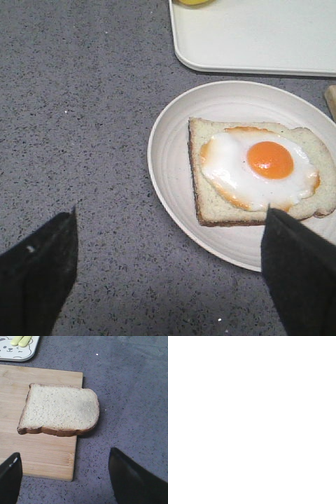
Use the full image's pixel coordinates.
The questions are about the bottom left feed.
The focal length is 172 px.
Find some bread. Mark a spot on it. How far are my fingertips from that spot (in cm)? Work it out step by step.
Where the fingertips would meet: at (67, 463), depth ≈ 11.7 cm
Bread: at (60, 409), depth ≈ 31.2 cm
Forward = object depth - fingertip depth = 31.2 - 11.7 = 19.5 cm
Right of the fingertips ≈ -0.8 cm
Down from the fingertips ≈ -4.3 cm
Distance = √(forward² + right² + down²) = √(19.5² + (-0.8)² + (-4.3)²) = 20.0 cm
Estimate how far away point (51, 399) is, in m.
0.325
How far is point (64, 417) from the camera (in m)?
0.302
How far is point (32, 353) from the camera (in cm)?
43.7
